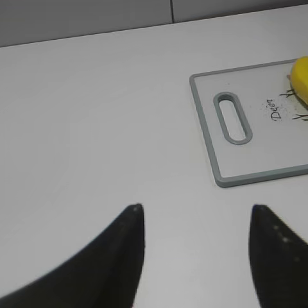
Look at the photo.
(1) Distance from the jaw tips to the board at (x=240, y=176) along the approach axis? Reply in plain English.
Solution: Depth-wise, along the approach, the board at (x=240, y=176) lies in front of the fingers by 257 mm.
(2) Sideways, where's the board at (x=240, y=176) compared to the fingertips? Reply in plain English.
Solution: The lateral offset of the board at (x=240, y=176) from the gripper fingertips is 59 mm to the right.
